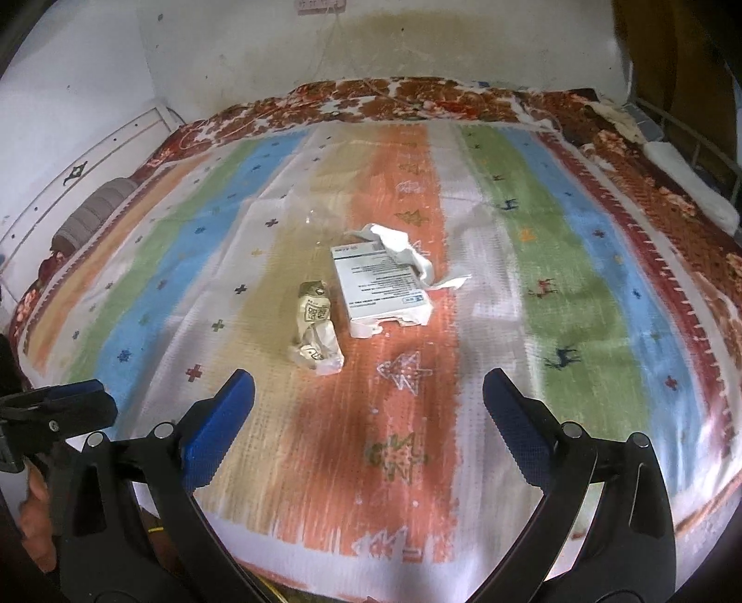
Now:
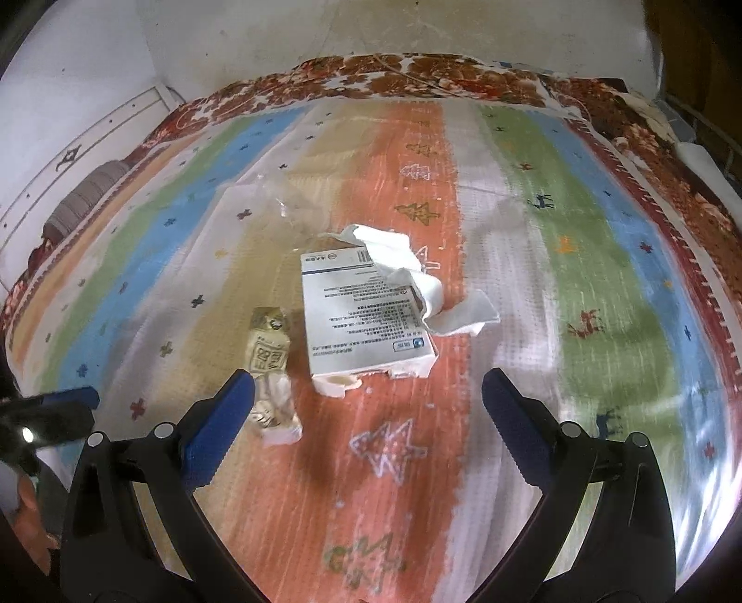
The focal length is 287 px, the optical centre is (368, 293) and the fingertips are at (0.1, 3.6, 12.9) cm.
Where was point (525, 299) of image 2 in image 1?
[494, 273]
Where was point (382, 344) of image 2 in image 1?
[395, 299]
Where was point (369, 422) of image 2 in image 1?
[389, 355]
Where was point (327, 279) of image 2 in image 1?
[352, 262]
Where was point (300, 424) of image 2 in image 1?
[342, 355]
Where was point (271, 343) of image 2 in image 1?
[317, 304]
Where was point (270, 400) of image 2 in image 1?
[318, 342]
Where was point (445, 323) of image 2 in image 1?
[436, 283]
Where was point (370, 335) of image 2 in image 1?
[386, 294]
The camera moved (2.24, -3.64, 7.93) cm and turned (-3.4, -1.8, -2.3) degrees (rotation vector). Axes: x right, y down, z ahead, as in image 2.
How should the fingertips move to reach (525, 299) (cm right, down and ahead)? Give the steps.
Match in image 1: (494, 273)
Lens distortion: too large to triangulate
Estimated depth ≈ 19.0 cm
Right of the camera ≈ 11.7 cm
Down from the camera ≈ 0.4 cm
Offset = (right, down, depth) − fingertips = (11.7, 0.4, 19.0) − (0.1, 3.6, 12.9) = (11.6, -3.2, 6.1) cm
Would the fingertips close on that exact spot? no
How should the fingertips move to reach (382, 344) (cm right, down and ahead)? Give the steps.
Match in image 1: (395, 299)
Lens distortion: small
Corrected for the turn = (395, 299) rotated by (3.4, 1.8, 2.3) degrees = (404, 283)
Shift in y = 283 − 344 = -61 px
Pixels from centre = 283 − 293 = -10 px
Depth = (focal length × move down − pixels from centre × move ahead) / shift = (287 × (-3.64) − (-10) × 7.93) / (-61) = (-1044.68 − (-79.3)) / (-61) = -965.38 / (-61) = 15.8 cm
Right of the camera = (x − centre x) × depth / focal length = (382 − 368) × 15.8 / 287 = 0.8 cm
Down from the camera = (y − centre y) × depth / focal length = (344 − 293) × 15.8 / 287 = 2.8 cm
Offset = (right, down, depth) − fingertips = (0.8, 2.8, 15.8) − (0.1, 3.6, 12.9) = (0.7, -0.8, 2.9) cm
Would the fingertips close on that exact spot? no
